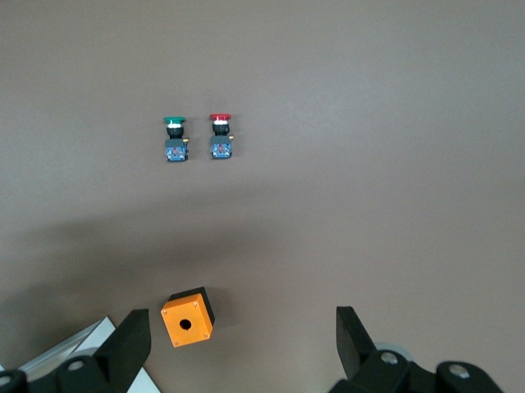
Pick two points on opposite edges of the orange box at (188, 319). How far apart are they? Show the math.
Physical span ≈ 10.0 cm
Opposite edges: (179, 292), (196, 342)
Apparent span = sqrt((196 - 179)^2 + (342 - 292)^2) = 53 px
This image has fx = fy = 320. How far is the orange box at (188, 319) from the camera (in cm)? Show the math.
Depth = focal length * physical span / apparent span = 320 * 10.0 / 53 = 60.4 cm
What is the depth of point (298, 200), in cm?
60.4
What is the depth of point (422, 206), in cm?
60.2
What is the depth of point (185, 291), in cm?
63.7
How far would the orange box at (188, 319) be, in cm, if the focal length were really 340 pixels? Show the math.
Depth = focal length * physical span / apparent span = 340 * 10.0 / 53 = 64.2 cm
